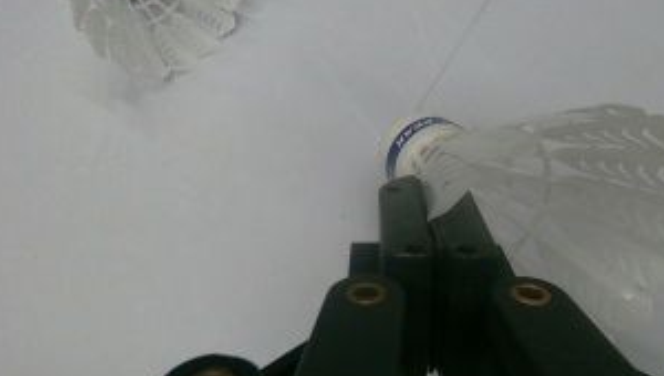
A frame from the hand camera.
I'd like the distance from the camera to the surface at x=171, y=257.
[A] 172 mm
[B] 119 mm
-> [A] 172 mm
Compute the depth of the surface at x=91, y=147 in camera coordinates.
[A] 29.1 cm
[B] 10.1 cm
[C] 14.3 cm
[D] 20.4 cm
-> [D] 20.4 cm
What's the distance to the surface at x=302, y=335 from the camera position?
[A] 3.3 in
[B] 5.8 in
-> [B] 5.8 in
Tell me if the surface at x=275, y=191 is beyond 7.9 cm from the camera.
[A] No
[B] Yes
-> [B] Yes
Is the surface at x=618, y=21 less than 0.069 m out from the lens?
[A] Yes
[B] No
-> [B] No
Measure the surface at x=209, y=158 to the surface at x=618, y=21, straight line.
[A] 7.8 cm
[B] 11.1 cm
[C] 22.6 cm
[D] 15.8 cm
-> [D] 15.8 cm
